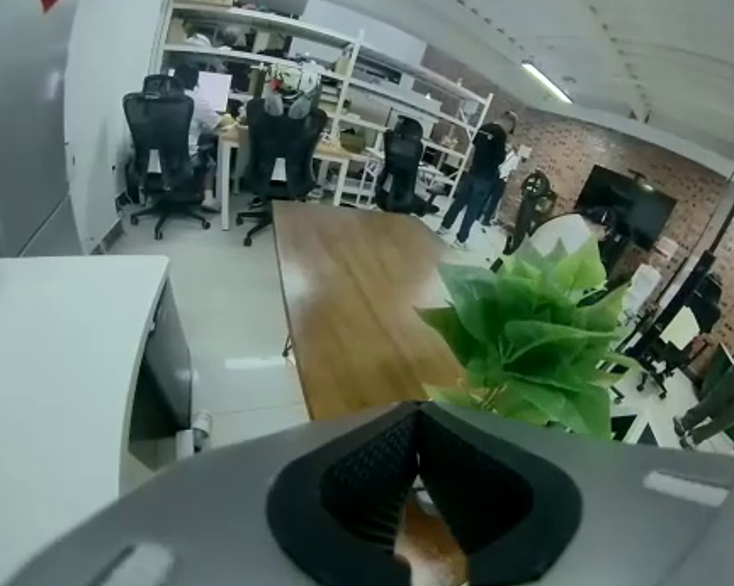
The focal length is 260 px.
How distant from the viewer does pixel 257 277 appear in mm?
1689

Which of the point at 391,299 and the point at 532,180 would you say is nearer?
the point at 391,299

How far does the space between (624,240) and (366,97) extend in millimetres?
4172

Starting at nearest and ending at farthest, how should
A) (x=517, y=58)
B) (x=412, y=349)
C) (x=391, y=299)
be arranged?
(x=412, y=349) → (x=391, y=299) → (x=517, y=58)

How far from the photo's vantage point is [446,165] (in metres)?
3.779

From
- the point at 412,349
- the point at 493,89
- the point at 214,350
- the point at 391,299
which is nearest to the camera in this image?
the point at 412,349

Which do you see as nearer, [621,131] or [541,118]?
[621,131]

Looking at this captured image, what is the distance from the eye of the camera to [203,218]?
198.1cm

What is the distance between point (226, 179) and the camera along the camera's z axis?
1830 millimetres

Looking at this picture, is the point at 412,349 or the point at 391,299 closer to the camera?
the point at 412,349

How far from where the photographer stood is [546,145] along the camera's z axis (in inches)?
151.54

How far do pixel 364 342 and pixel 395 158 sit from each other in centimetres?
204.6

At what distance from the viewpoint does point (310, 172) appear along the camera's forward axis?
1.827 metres

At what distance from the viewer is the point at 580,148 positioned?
3.247m

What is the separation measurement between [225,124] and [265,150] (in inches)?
30.33

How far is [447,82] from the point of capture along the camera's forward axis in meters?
2.769

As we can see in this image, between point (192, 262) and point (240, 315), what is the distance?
62.2cm

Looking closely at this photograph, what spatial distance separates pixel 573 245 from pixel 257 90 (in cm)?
301.4

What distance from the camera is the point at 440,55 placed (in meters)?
3.062

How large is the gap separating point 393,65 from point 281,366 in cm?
363.8

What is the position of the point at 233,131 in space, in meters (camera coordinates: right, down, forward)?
(-1.072, -1.213, 1.729)

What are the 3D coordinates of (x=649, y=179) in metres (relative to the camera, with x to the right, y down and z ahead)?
(4.255, -1.774, 2.263)

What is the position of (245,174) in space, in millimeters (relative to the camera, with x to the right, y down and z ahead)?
(-902, -841, 1727)
